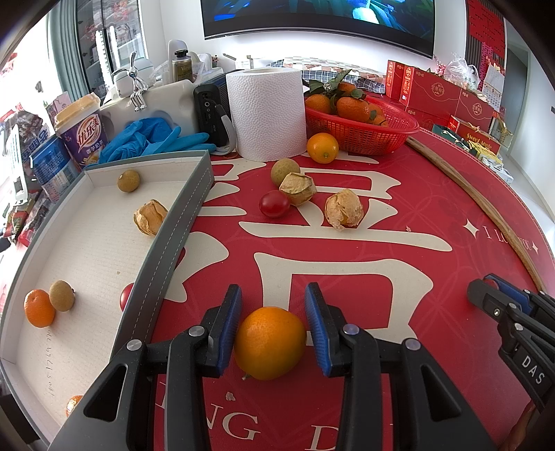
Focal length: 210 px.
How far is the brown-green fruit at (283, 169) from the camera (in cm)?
18.9
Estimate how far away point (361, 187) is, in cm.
19.2
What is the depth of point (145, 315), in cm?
10.5
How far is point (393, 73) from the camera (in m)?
0.915
